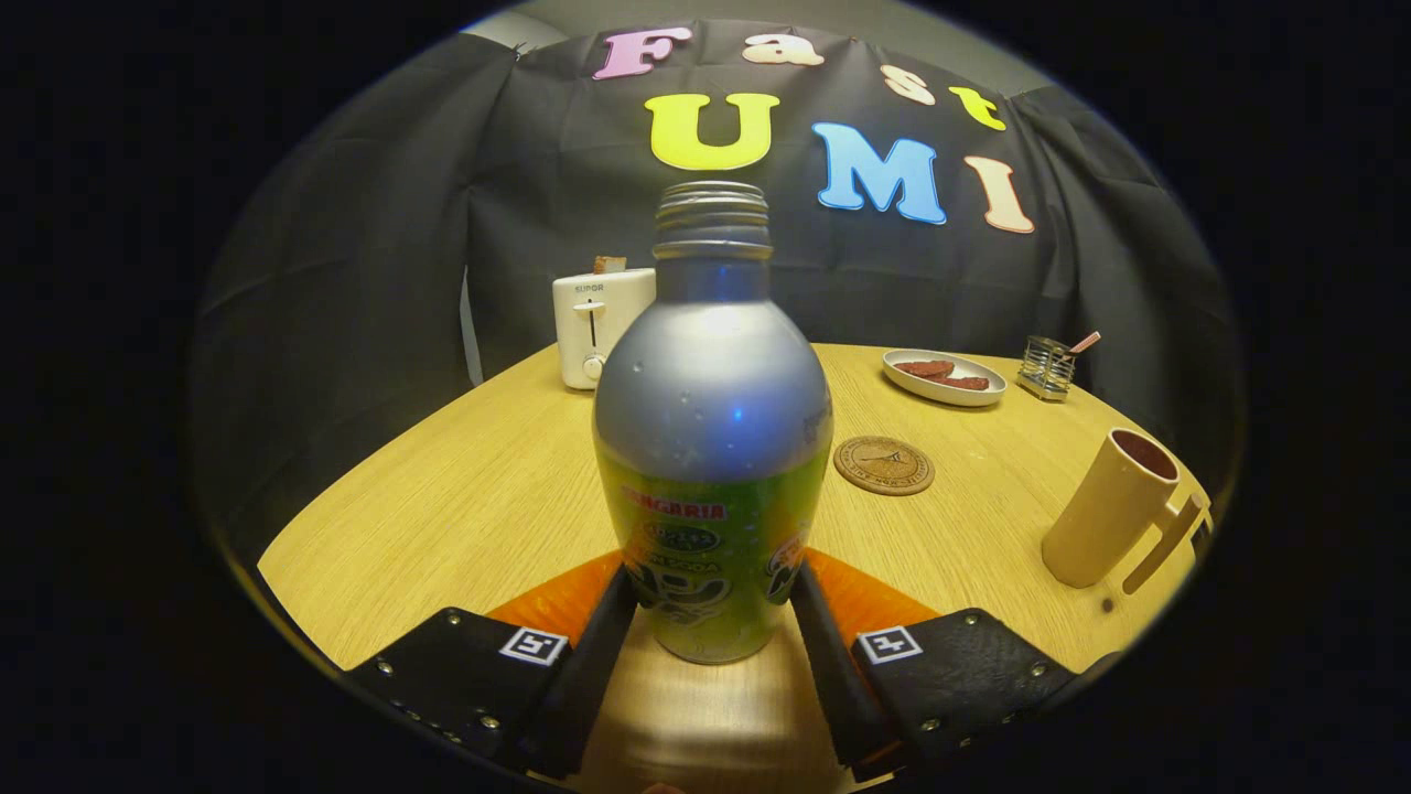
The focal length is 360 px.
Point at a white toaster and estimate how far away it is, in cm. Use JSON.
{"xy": [600, 299], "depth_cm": 36.8}
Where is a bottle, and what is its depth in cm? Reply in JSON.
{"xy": [712, 404], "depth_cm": 7.2}
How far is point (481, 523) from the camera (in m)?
0.21
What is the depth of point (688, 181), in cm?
62.1
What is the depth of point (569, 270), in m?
0.69
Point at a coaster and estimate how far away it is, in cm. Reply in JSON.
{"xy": [884, 464], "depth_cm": 28.4}
